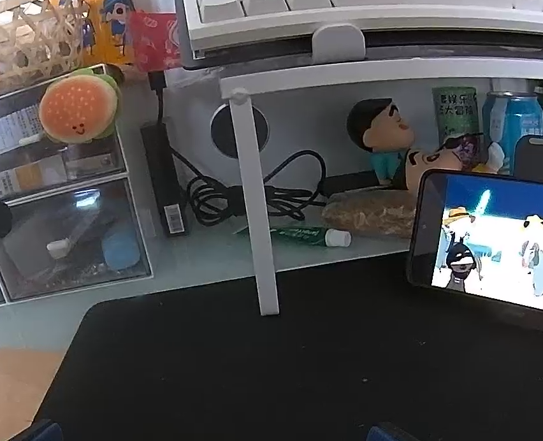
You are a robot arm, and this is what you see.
**Could you estimate how far the black desk mat seen at (352, 361) is from the camera? Measure in cm. Tell me briefly.**
24 cm from the camera.

**Is the spot at (396, 437) or the spot at (2, 111) the nearer one? Tell me briefly.**
The closer one is the spot at (396, 437).

**Is the spot at (257, 259) nearer to the camera than the spot at (452, 355), or the other way round? Tell me briefly.**
It's the spot at (452, 355).

**Length of the straight line joining the black desk mat seen at (352, 361) and the spot at (114, 78)? Measure in cm. Tell me briefly.**
Best guess: 27 cm.

**Not the pixel distance, the real one: how far is the spot at (257, 259) from the spot at (2, 111)? Measure in cm. Tell me briefly.**
Straight line: 25 cm.

**What is the Euclidean distance between the spot at (44, 34) and the spot at (396, 437)? Measure in cm. Tell me briefly.**
About 35 cm.

